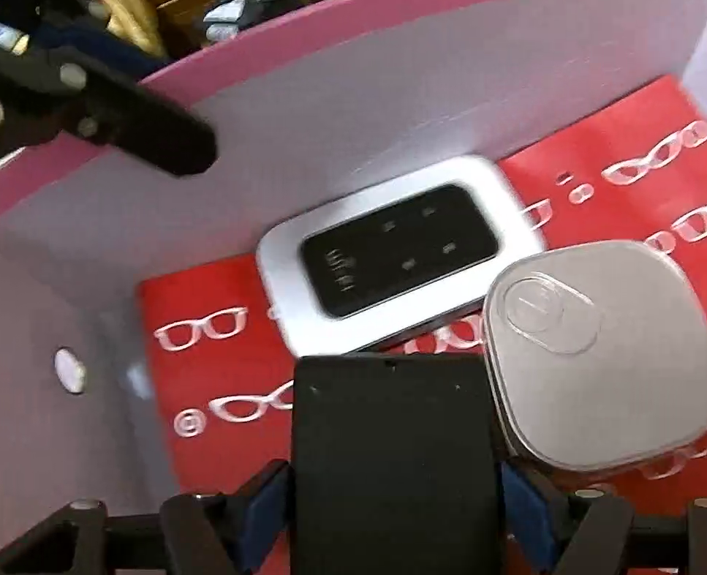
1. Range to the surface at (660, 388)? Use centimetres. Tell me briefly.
Looking through the camera, the surface at (660, 388) is about 15.1 centimetres away.
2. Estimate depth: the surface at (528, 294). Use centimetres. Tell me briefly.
Relative to the camera, the surface at (528, 294) sits at a depth of 17.6 centimetres.
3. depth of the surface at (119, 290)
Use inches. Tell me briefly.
The surface at (119, 290) is at a depth of 8.0 inches.
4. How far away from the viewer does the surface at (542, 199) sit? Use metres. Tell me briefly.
The camera sees the surface at (542, 199) at a depth of 0.213 metres.
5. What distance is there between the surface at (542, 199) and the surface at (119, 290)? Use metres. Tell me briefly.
The surface at (542, 199) and the surface at (119, 290) sit about 0.175 metres from each other.
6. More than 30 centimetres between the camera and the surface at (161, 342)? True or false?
False
